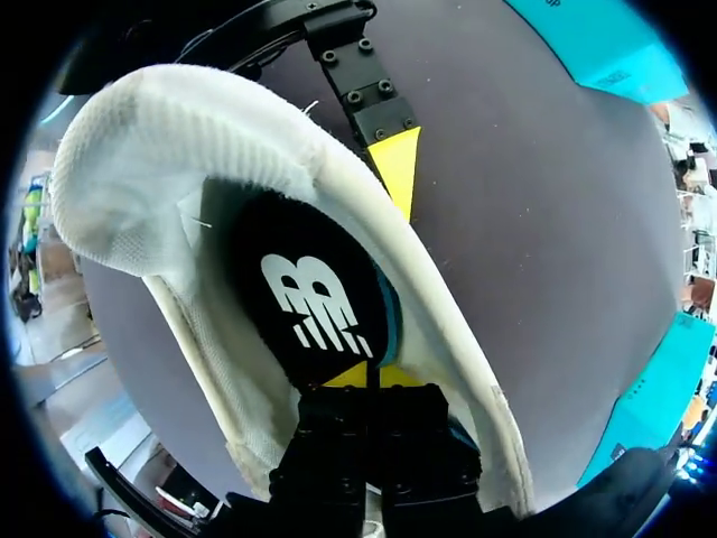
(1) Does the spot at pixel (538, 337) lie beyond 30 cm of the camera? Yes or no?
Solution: no
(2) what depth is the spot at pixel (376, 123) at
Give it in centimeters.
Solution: about 6.7 cm
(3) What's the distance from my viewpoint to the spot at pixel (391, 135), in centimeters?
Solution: about 6.9 cm
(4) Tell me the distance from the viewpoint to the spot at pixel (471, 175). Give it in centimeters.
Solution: about 12.2 cm
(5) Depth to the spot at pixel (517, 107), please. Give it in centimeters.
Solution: about 11.2 cm
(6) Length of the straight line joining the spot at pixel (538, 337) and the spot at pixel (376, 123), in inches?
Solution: about 6.7 in
